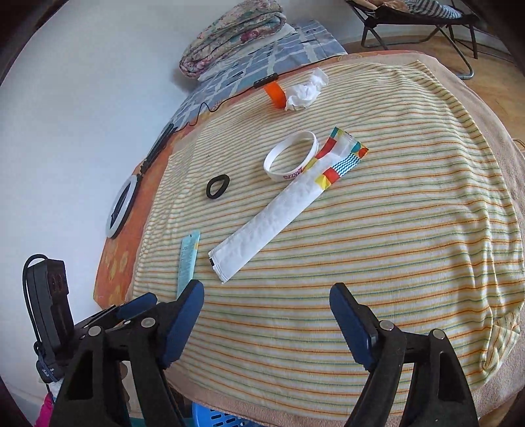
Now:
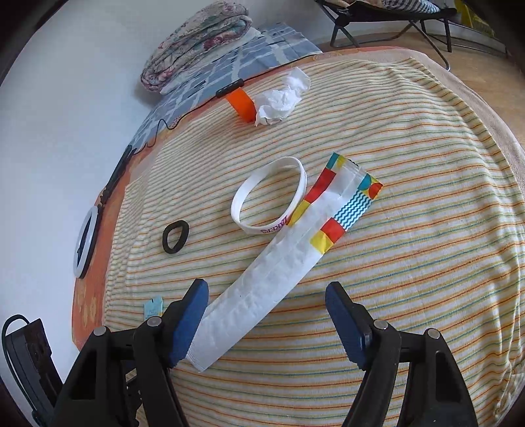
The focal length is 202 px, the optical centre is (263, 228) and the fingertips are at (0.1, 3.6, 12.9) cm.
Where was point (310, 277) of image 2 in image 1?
[314, 206]
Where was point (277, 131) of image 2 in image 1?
[301, 115]
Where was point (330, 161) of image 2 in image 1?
[333, 133]
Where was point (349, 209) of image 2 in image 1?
[344, 163]
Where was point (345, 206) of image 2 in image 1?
[341, 162]
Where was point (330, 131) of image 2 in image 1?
[340, 116]
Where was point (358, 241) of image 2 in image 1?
[349, 185]
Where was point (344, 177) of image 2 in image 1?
[342, 143]
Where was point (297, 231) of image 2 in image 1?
[307, 175]
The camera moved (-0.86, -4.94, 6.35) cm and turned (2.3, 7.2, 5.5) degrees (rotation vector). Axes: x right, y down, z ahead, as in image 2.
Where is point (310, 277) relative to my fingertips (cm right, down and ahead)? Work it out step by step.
In image 1: (314, 206)
Lens distortion: small
With the camera's turn undone = (314, 206) rotated by (-2.3, -7.2, -5.5) degrees = (286, 211)
Parallax in y = 211 − 277 = -66 px
Pixels from centre = 211 − 228 = -17 px
Depth = (focal length × move down − pixels from centre × move ahead) ÷ parallax = (202 × (-4.94) − (-17) × 6.35) ÷ (-66) = (-997.88 − (-107.95)) ÷ (-66) = -889.93 ÷ (-66) = 13.5 cm
Right of the camera = (x − centre x) × depth ÷ focal length = (310 − 263) × 13.5 ÷ 202 = 3.1 cm
Down from the camera = (y − centre y) × depth ÷ focal length = (277 − 228) × 13.5 ÷ 202 = 3.3 cm
From the fingertips = (right, down, depth) − fingertips = (3.1, 3.3, 13.5) − (0.1, 3.6, 12.9) = (3.0, -0.3, 0.6) cm
Between the fingers? maybe
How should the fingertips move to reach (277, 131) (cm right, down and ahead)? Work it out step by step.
In image 1: (301, 115)
Lens distortion: too large to triangulate
Estimated depth ≈ 20.2 cm
Right of the camera ≈ 1.4 cm
Down from the camera ≈ -10.5 cm
From the fingertips = (right, down, depth) − fingertips = (1.4, -10.5, 20.2) − (0.1, 3.6, 12.9) = (1.3, -14.1, 7.3) cm
Between the fingers? no
